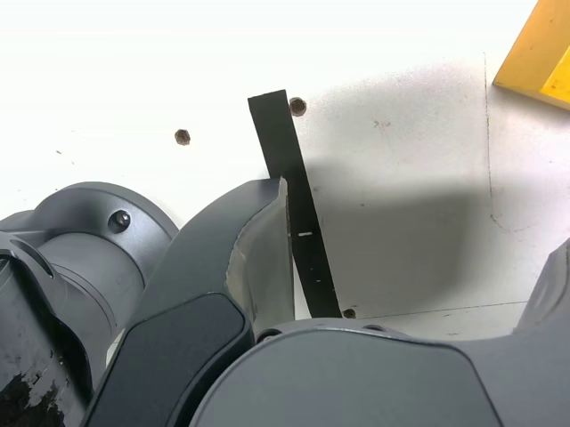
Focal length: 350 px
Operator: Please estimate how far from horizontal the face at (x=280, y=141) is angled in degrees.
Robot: 0 deg.
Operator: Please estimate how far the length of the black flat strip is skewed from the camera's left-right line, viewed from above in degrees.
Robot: 75 deg.
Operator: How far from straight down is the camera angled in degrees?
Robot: 27 deg.
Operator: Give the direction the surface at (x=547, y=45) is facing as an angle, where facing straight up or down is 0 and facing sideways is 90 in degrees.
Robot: 89 deg.
